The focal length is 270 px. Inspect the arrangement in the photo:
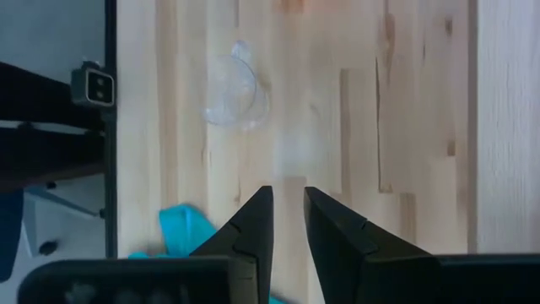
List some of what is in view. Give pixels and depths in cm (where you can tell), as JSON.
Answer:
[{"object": "clear cup", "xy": [237, 88]}, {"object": "crumpled teal cloth", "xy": [181, 228], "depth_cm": 37.4}]

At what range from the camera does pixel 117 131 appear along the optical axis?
40.1cm

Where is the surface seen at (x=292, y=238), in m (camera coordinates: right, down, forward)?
(0.031, 0.112, 0.356)

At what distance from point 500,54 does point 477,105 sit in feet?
0.119

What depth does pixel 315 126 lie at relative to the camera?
351 mm

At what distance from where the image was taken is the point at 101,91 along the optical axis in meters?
0.370

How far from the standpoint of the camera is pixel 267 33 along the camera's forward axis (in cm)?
36.3

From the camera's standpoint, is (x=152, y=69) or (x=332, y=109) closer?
(x=332, y=109)

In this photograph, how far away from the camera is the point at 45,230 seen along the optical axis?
1297 millimetres

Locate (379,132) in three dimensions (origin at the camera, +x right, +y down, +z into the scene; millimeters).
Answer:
(136, -24, 337)

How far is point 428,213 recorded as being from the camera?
326 mm

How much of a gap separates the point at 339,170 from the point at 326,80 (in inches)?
4.52

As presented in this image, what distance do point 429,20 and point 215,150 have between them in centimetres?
31.3

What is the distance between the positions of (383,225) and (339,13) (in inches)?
10.66

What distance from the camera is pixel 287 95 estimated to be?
35.8 cm

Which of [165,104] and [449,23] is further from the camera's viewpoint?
[165,104]

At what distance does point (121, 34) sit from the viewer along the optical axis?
0.402 meters
